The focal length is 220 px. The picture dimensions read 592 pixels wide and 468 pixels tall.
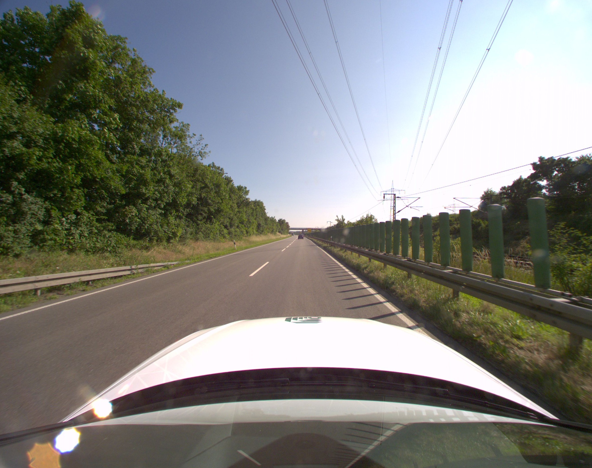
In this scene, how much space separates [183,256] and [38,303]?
32.6 ft

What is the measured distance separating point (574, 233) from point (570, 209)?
8235 millimetres

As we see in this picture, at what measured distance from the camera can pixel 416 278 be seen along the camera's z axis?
654cm

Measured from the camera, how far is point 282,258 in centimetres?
1418

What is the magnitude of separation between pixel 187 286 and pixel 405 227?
6.97 meters

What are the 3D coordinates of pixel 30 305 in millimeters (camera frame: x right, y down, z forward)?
(-6053, 1617, 4980)

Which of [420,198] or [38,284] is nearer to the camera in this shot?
[38,284]

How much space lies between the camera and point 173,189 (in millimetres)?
16110

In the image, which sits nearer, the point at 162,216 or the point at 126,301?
the point at 126,301

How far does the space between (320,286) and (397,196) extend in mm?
27354

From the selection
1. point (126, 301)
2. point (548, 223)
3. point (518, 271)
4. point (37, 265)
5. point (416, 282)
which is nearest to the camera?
point (548, 223)

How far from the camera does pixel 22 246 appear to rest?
8.01 metres

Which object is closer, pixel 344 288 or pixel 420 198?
pixel 344 288

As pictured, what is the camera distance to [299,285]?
6.48 m

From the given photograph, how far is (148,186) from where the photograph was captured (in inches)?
527

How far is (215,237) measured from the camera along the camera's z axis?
26.2 m

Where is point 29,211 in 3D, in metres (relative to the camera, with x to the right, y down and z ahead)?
(-9.75, -0.76, 7.98)

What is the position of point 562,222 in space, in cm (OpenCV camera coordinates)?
(3453, -127, 2919)

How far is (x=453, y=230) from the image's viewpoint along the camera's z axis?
4707cm

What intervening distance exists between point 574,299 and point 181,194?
19045 mm

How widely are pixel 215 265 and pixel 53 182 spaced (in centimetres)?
714

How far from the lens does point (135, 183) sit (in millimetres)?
14140

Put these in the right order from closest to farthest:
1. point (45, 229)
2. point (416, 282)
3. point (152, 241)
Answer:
point (416, 282) → point (45, 229) → point (152, 241)
